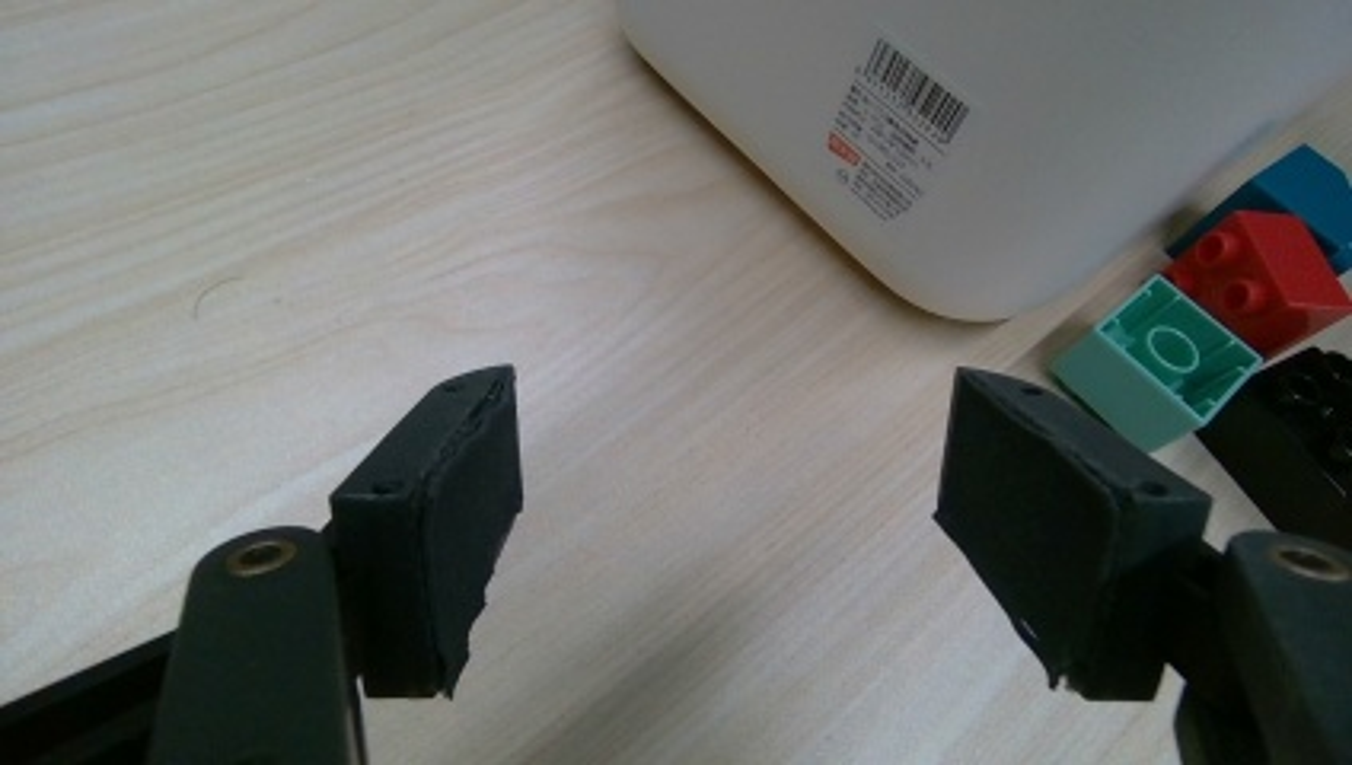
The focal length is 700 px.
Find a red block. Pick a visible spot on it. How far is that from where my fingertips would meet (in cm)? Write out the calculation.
Where the fingertips would meet: at (734, 428), depth ~ 11.4 cm
Red block: at (1254, 275), depth ~ 17.4 cm
Ahead = object depth - fingertip depth = 17.4 - 11.4 = 6.0 cm
Right of the fingertips ~ 13.7 cm
Down from the fingertips ~ -3.5 cm
Distance = sqrt(ahead**2 + right**2 + down**2) = sqrt(6.0**2 + 13.7**2 + (-3.5)**2) = 15.4 cm
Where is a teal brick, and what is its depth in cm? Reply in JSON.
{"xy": [1162, 364], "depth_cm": 16.4}
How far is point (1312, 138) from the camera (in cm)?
25.8
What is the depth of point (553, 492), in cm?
15.0
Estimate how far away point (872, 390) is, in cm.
17.5
